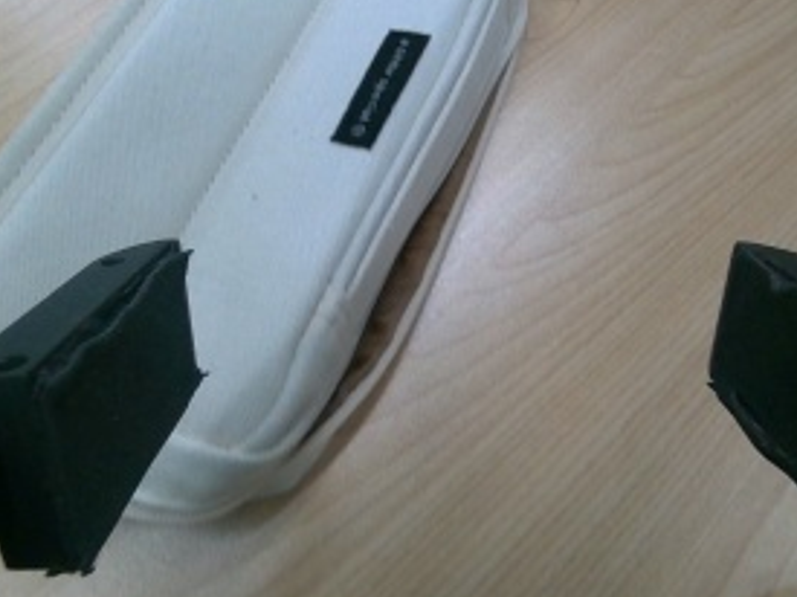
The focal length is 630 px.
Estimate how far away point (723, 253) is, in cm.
20.4
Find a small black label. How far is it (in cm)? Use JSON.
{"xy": [398, 53], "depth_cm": 16.8}
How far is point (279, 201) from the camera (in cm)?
15.6
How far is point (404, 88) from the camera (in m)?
0.163
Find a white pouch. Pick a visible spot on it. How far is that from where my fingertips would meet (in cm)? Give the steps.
Where the fingertips would meet: pixel (470, 292), depth ≈ 11.2 cm
White pouch: pixel (250, 128), depth ≈ 16.8 cm
Ahead = object depth - fingertip depth = 16.8 - 11.2 = 5.6 cm
Right of the fingertips ≈ -5.4 cm
Down from the fingertips ≈ -4.3 cm
Straight-line distance = sqrt(ahead^2 + right^2 + down^2) = sqrt(5.6^2 + (-5.4)^2 + (-4.3)^2) = 8.9 cm
